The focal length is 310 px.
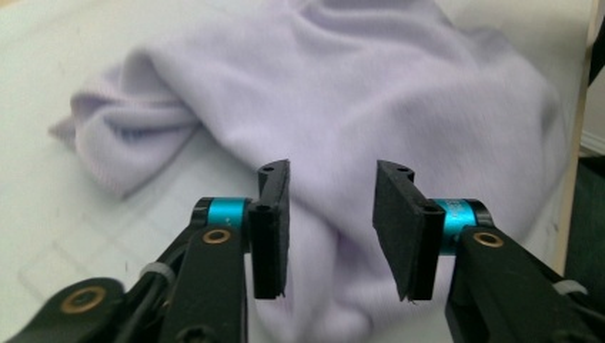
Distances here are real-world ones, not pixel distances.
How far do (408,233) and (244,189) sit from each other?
13.3cm

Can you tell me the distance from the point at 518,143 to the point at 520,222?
0.161 ft

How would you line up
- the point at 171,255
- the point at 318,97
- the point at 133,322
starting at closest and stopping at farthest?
the point at 133,322
the point at 171,255
the point at 318,97

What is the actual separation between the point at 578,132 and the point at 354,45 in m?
0.190

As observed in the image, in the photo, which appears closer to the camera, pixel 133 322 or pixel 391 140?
pixel 133 322

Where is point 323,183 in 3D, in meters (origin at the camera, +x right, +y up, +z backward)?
(0.012, -0.007, -0.184)

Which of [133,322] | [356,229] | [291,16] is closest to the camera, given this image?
[133,322]

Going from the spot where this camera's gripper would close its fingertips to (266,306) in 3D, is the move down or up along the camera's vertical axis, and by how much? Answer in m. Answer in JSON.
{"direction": "down", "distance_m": 0.055}

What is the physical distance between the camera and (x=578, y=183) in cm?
31.9

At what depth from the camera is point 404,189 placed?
8.6 cm

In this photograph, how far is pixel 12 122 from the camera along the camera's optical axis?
22.0 cm

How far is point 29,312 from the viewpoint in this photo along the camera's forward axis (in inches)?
5.96

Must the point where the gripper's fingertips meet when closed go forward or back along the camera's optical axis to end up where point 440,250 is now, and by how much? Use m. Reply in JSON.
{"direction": "back", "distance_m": 0.035}

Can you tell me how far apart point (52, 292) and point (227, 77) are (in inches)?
6.52

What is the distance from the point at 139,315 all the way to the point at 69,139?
0.681ft

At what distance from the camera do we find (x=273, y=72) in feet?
0.813

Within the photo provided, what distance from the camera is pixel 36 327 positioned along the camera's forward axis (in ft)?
0.158

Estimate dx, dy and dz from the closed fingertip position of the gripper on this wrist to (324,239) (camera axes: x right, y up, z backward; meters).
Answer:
(0.002, -0.030, -0.058)

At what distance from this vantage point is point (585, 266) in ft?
0.921

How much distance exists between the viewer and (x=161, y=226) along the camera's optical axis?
0.591 feet

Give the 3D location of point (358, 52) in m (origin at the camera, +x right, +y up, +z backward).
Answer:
(0.046, 0.097, -0.251)

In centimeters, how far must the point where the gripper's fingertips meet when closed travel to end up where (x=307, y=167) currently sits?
8.3

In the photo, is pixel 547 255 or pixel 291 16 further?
pixel 291 16

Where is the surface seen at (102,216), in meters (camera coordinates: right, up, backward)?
(-0.119, -0.027, -0.182)

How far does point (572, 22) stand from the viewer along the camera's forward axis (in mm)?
342

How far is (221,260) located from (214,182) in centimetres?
14.2

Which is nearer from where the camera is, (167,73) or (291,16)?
(167,73)
